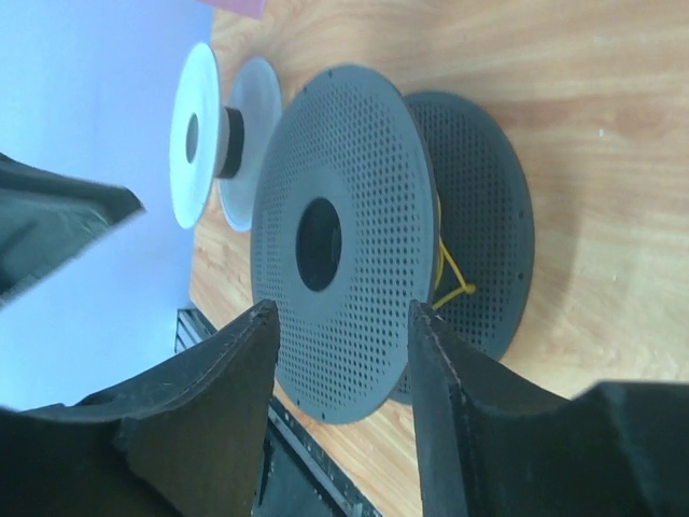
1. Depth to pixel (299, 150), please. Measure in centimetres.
approximately 28.3 cm
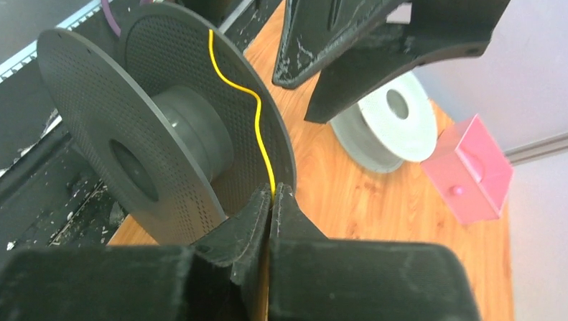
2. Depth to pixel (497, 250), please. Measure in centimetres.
approximately 65.0 cm
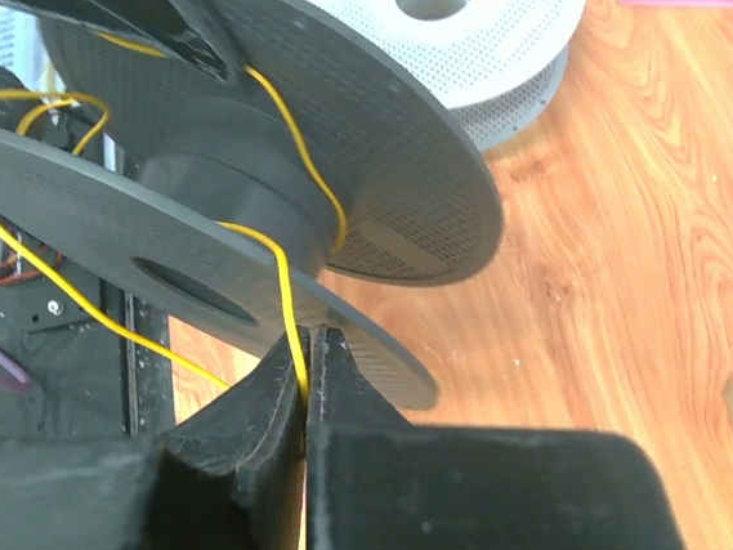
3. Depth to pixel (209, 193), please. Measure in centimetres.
approximately 18.1 cm
